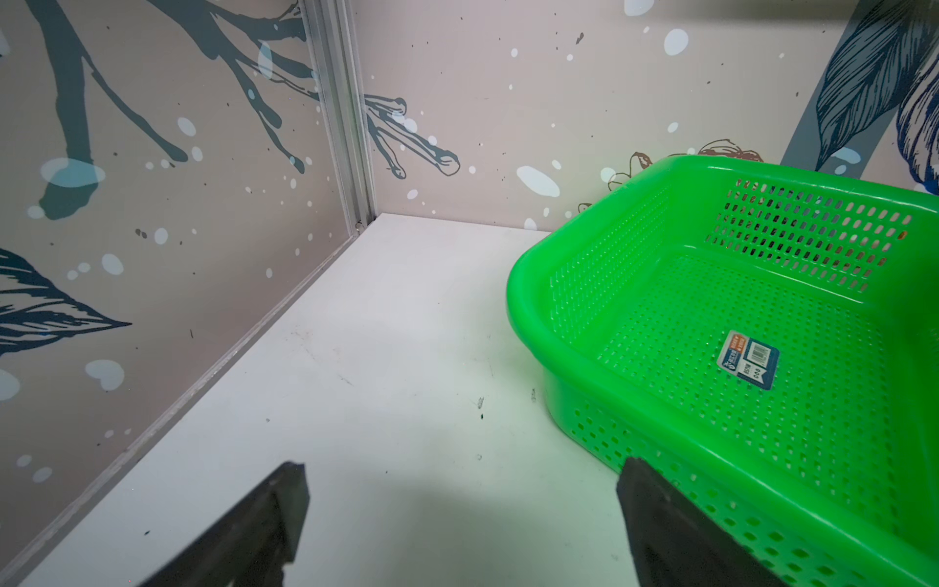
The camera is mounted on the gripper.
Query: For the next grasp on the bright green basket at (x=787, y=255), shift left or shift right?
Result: Right
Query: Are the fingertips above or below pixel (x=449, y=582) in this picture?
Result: Above
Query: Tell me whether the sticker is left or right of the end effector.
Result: Right
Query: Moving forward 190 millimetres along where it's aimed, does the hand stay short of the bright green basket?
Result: Yep
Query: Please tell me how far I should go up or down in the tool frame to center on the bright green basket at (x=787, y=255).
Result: 37 millimetres down
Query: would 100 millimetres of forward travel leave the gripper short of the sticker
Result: Yep
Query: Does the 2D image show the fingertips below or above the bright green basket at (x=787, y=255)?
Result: Below
